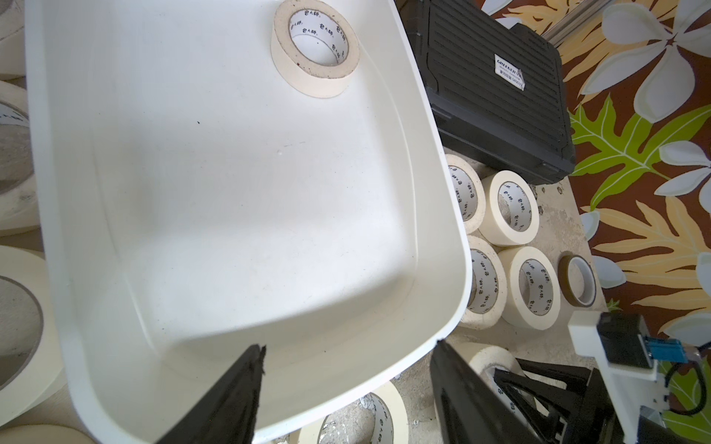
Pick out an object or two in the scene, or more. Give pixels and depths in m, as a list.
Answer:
- smooth white plastic tub (231, 173): 0.277 m

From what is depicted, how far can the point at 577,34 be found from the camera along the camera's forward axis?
60.0 centimetres

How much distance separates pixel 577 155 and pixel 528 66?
0.311 meters

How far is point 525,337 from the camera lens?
0.404m

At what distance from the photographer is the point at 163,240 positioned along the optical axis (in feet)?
0.783

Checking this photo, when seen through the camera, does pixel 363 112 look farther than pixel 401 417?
Yes

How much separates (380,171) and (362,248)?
0.109 m

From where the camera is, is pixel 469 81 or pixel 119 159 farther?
pixel 469 81

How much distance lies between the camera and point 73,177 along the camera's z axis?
0.166 meters

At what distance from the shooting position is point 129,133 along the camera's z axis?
0.797ft

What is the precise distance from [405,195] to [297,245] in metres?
0.154

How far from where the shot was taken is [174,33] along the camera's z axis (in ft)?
0.932

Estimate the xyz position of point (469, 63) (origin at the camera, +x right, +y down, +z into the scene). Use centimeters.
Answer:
(17.5, -21.8, 37.5)

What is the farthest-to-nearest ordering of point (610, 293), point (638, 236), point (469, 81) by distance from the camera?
point (610, 293) > point (638, 236) > point (469, 81)

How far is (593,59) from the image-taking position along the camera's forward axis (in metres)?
0.576

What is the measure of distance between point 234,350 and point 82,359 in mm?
119

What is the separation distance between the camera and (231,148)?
28.3 centimetres

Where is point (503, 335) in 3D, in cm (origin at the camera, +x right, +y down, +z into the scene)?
(23.5, 17.1, 38.8)
